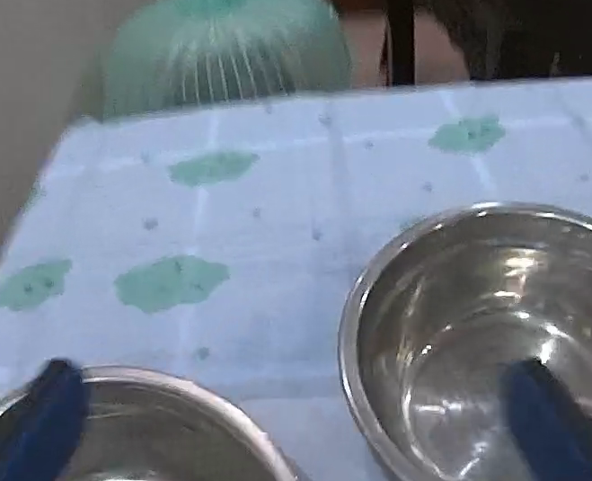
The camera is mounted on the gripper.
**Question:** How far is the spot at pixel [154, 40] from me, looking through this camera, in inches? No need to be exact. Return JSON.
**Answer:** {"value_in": 41}

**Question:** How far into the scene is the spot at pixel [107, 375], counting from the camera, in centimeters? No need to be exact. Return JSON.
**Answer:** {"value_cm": 23}

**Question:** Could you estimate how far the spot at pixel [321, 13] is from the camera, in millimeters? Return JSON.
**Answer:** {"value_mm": 1087}

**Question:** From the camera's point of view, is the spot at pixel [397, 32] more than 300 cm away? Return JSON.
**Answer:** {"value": false}

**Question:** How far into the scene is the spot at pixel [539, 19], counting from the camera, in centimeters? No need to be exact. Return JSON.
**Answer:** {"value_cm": 66}

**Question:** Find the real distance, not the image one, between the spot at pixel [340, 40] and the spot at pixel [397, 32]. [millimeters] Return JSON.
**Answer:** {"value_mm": 529}

